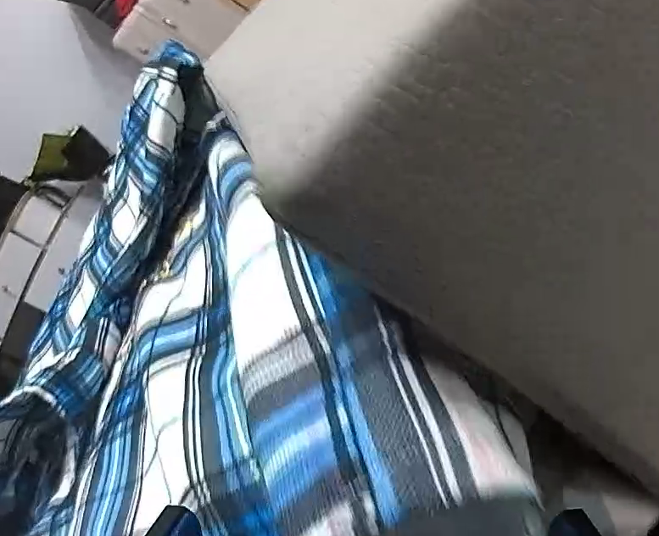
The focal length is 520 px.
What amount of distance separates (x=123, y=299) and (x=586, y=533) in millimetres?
338

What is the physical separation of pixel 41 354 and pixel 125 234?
0.492ft

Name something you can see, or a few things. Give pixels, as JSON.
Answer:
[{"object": "grey cushion", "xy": [657, 141]}, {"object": "plaid shirt", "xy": [276, 429]}]

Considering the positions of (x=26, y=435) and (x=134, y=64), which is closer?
(x=26, y=435)

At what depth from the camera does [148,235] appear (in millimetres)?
357

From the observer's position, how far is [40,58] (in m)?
1.65

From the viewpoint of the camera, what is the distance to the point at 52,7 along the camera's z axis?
5.182 feet

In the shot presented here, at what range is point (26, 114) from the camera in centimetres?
171.9

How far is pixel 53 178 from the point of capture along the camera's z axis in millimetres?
1640

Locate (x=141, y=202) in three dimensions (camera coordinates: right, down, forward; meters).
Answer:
(-0.136, -0.051, 0.361)

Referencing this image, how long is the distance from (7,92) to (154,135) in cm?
182.3

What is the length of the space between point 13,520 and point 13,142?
73.13 inches

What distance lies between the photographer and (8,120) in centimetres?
170.5

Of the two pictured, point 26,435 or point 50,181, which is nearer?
point 26,435

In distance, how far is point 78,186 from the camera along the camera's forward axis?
70.29 inches

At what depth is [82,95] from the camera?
1.76m

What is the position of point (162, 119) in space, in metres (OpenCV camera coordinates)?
(-0.119, -0.110, 0.352)
